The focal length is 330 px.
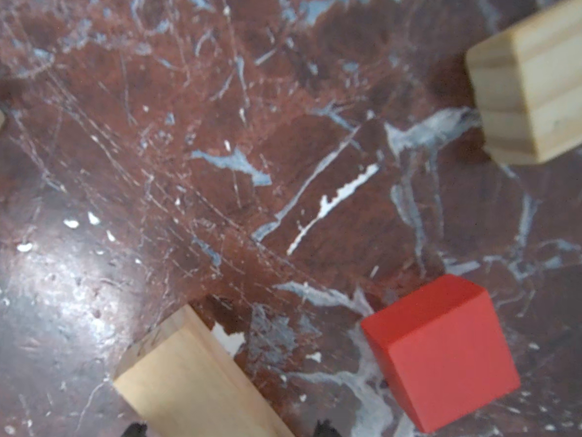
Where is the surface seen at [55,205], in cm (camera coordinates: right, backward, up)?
(-6.3, -7.9, 0.3)

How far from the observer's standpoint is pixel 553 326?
12.1cm

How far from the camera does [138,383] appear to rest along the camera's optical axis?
0.077m

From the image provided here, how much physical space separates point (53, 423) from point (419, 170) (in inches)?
5.12

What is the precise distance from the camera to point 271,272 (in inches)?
3.79

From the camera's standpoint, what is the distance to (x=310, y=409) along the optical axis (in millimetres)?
106

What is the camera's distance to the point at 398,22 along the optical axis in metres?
0.094

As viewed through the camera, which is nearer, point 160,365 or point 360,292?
point 160,365

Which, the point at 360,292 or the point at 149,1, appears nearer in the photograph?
the point at 149,1

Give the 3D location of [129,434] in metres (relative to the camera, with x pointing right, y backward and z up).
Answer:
(-0.042, -0.077, -0.053)

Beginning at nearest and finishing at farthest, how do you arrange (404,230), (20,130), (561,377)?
1. (20,130)
2. (404,230)
3. (561,377)

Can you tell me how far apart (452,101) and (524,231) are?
0.141ft

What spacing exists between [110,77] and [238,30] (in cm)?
3.4

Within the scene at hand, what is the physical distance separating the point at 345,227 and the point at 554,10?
6.0 cm

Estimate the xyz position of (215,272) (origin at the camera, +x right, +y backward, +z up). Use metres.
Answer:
(-0.022, -0.092, -0.015)

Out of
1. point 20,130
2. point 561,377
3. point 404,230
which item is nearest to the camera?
point 20,130

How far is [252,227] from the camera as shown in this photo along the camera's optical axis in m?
0.093

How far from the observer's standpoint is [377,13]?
0.093 m

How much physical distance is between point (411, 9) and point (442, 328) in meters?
0.075

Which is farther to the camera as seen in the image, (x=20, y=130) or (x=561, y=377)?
(x=561, y=377)

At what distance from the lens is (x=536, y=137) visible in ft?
0.298

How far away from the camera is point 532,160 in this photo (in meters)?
0.094

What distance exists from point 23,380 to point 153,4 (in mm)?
105
